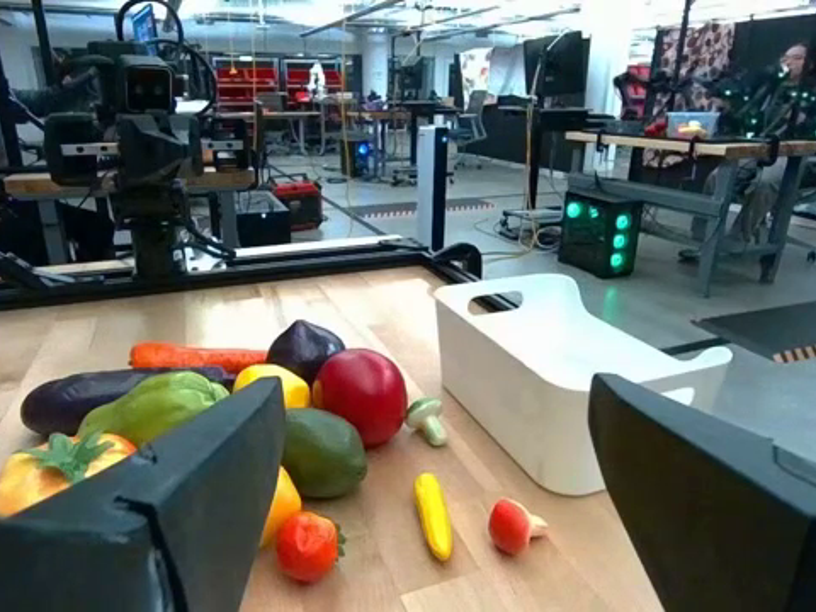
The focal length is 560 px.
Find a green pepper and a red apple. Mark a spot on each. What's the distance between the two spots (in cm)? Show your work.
Green pepper: pixel (172, 396), depth: about 33.0 cm
Red apple: pixel (361, 393), depth: about 37.6 cm
Gap in the image plane: about 11.0 cm
Depth gap = 37.6 - 33.0 = 4.6 cm
Distance = sqrt(gap in the image plane^2 + depth gap^2) = sqrt(11.0^2 + 4.6^2) = 11.9 cm
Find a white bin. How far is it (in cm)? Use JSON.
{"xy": [497, 383], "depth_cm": 38.2}
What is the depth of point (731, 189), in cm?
308.2
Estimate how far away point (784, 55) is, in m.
3.314
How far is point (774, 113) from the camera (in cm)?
310.5
